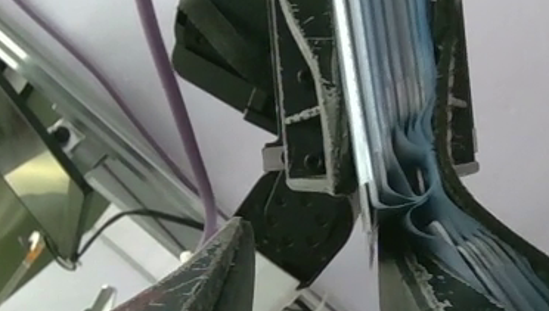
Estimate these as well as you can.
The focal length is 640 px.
- estimated depth of the spot at pixel (11,242): 4.353 metres
- estimated depth of the spot at pixel (490,47): 0.601 metres
- estimated depth of the spot at pixel (139,124): 0.764 metres
- estimated depth of the spot at pixel (415,217): 0.125 metres
- estimated depth of the spot at pixel (487,92): 0.619 metres
- estimated depth of the spot at pixel (111,37): 0.736 metres
- depth of the spot at pixel (433,37): 0.127 metres
- d(the spot at pixel (415,217), the spot at pixel (11,242)): 4.603 metres
